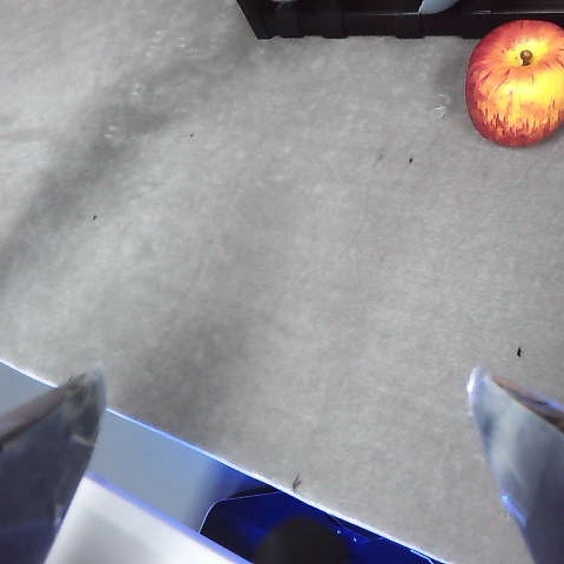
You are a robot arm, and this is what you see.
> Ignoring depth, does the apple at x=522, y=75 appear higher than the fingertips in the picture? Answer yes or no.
yes
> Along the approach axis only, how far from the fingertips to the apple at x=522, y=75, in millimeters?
approx. 238 mm
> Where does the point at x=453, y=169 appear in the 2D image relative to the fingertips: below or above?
above
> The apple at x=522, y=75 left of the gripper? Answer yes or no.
no
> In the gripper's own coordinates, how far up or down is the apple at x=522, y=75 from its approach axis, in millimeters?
up by 71 mm
